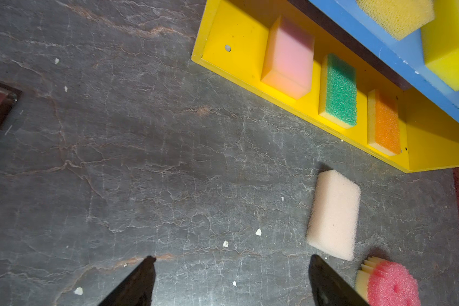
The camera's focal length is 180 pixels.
> If the screen darkens row by row starting at the bottom, which of the round red smiley sponge near (386, 286) or the coarse yellow sponge near (401, 16) goes dark first?
1: the coarse yellow sponge 2: the round red smiley sponge
2
> If this photo were flipped horizontally, which side would the orange sponge near (383, 112) be on, right or left?
1: left 2: right
1
> Compared with the coarse yellow sponge near (401, 16), does the pale sponge near (332, 224) need the focus ring turned more toward infinity?
1: yes 2: no
1
> Of the statements the coarse yellow sponge near (401, 16) is nearer or the round red smiley sponge near (386, 286) is nearer, regarding closeness to the lens, which one is an error?
1: the round red smiley sponge is nearer 2: the coarse yellow sponge is nearer
1
